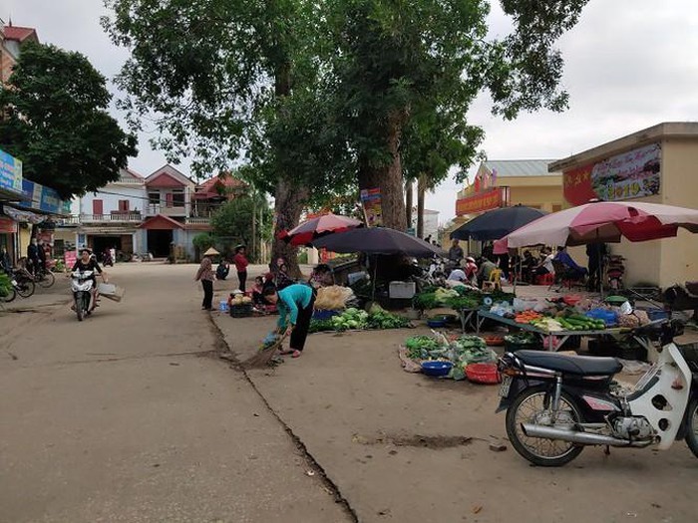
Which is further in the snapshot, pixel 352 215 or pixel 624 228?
pixel 352 215

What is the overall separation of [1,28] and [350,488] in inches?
1208

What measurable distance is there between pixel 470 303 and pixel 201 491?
23.7 ft

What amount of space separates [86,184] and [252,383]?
21.1 m

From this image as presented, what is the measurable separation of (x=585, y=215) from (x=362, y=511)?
18.8ft

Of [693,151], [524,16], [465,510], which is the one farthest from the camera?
[693,151]

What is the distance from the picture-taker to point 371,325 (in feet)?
36.8

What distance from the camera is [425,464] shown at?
448cm

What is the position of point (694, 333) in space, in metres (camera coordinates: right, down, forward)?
(5.79, 1.20, 9.62)

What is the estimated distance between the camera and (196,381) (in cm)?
733

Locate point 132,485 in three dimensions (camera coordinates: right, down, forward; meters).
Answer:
(-1.54, 1.59, 4.06)

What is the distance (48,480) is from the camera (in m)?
4.18

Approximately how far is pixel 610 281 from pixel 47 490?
15.2 m

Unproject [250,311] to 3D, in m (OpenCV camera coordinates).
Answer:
(-2.34, 1.19, 13.64)

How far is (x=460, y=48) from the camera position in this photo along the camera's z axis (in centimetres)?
1362

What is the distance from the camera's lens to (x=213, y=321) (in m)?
13.1

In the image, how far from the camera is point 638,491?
395cm

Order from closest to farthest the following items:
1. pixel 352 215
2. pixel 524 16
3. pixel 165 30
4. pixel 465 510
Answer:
pixel 465 510, pixel 524 16, pixel 165 30, pixel 352 215

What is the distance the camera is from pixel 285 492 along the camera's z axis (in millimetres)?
3975

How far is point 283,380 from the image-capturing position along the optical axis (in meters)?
7.37

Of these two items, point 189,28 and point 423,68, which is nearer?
point 423,68

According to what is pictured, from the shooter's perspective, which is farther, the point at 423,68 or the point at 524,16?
the point at 423,68

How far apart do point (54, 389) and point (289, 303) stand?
3139 millimetres
